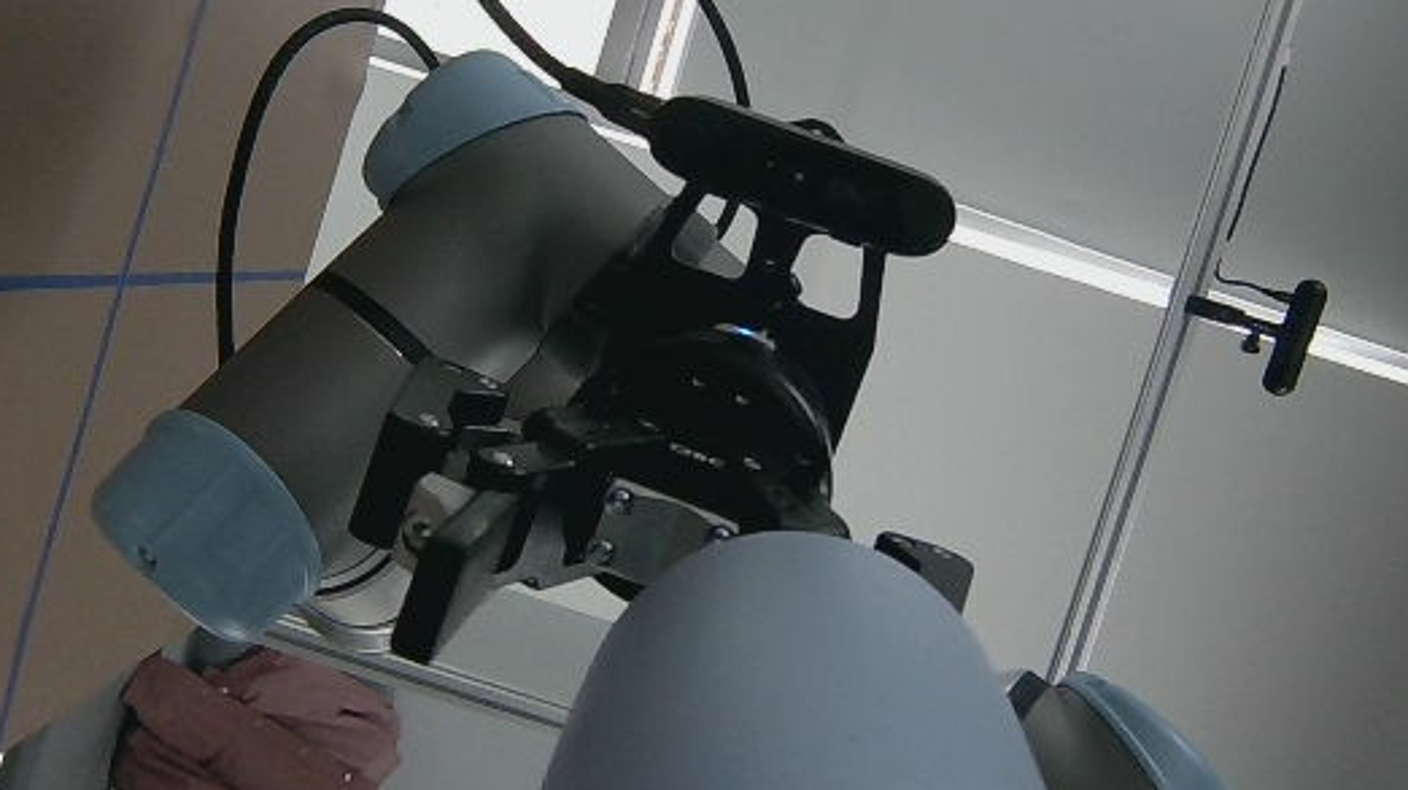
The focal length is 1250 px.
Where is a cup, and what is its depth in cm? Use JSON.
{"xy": [780, 758], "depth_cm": 12.5}
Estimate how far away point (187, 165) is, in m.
1.032
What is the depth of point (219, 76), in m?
1.042
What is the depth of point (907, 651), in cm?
15.2
